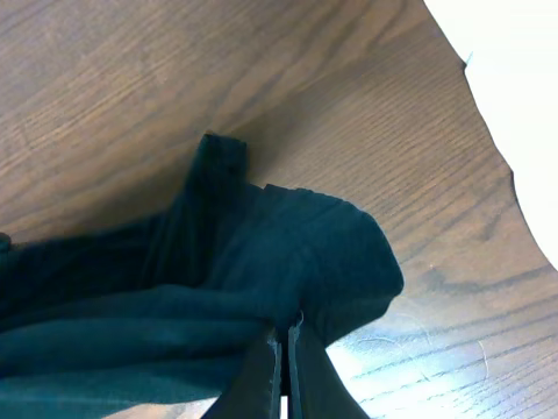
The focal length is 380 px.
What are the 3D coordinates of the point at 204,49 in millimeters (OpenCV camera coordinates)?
(-66, -140, 330)

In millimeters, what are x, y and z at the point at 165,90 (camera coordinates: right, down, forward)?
(-101, -106, 336)

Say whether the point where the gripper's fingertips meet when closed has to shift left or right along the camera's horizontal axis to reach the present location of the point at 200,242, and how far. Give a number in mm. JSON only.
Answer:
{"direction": "left", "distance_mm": 67}

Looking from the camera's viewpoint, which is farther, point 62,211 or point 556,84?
point 62,211

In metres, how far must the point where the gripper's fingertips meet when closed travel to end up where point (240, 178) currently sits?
0.24

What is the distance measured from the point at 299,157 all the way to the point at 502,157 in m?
0.16

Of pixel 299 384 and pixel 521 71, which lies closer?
pixel 299 384

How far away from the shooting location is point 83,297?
342mm

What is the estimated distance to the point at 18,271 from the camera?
355mm

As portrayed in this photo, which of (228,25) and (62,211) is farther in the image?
(62,211)

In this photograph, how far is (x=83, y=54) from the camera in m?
0.35

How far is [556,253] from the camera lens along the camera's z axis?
11.27 inches

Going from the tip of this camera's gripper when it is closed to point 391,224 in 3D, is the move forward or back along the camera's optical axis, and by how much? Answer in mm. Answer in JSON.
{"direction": "forward", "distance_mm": 212}

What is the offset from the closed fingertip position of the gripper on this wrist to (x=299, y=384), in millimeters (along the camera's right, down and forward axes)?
(2, -6, -33)

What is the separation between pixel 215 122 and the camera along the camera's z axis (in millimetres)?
329

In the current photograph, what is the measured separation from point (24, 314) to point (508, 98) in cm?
45.9

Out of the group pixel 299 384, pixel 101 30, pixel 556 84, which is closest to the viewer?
pixel 299 384

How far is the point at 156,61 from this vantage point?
33.7cm

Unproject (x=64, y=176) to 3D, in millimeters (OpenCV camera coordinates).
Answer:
(-200, -31, 352)

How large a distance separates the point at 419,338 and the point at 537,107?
0.20 m

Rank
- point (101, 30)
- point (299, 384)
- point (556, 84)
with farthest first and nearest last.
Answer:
point (101, 30), point (556, 84), point (299, 384)

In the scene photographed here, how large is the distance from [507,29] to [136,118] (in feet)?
1.04

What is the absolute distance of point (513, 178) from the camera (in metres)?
0.29

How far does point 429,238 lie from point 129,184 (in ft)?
0.86

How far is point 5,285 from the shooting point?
1.171 ft

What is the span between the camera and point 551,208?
11.27 inches

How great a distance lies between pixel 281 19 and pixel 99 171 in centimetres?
21.2
